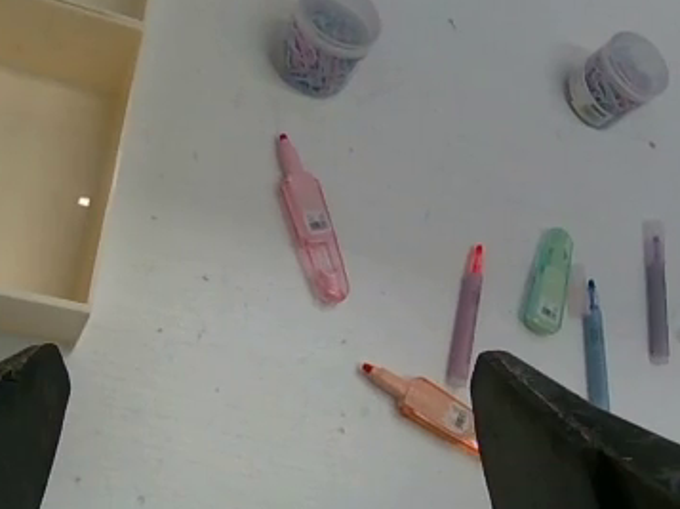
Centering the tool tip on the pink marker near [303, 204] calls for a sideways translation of 1.1 cm right.
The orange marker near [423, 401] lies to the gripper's right.
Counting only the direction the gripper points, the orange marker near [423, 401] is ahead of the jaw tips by 15.4 cm.
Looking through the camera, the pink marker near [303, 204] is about 47.7 cm away.
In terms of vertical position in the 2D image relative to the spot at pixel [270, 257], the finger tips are further down.
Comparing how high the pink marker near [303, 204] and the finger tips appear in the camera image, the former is higher.
